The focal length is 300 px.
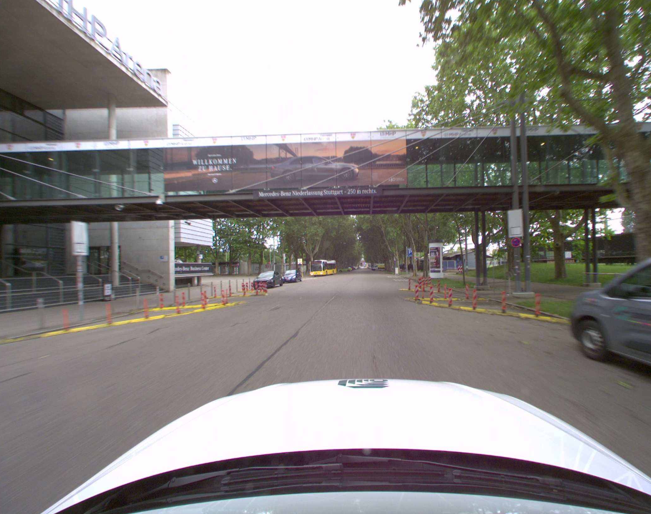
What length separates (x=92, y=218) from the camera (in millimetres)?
20361

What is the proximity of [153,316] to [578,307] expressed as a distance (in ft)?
44.2

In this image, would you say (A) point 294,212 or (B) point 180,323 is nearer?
(B) point 180,323

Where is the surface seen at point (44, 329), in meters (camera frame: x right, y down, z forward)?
(-9.11, 2.38, 11.05)

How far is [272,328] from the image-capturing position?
792 centimetres

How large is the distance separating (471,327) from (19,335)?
1318cm

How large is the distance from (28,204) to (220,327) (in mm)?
14275

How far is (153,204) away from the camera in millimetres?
16760

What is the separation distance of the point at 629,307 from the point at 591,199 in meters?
15.6

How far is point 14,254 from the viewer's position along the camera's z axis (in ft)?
90.0

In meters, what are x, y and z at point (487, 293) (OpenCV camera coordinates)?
(8.78, 1.96, 15.43)

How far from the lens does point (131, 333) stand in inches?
346

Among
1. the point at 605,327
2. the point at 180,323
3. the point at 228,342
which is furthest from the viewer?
the point at 180,323

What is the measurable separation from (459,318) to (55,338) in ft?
36.9

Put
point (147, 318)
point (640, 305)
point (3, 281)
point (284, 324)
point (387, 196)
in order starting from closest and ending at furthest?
point (640, 305), point (284, 324), point (147, 318), point (387, 196), point (3, 281)

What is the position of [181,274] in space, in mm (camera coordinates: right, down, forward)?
(-12708, 1541, 28947)

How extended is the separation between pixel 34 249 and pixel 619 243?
63.0 m

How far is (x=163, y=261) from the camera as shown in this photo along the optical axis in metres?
25.5

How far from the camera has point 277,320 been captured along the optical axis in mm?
9192

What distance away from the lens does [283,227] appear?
61.4 metres

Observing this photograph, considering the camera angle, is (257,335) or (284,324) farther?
(284,324)

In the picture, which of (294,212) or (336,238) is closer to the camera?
(294,212)

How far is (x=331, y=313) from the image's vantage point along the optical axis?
9974 millimetres
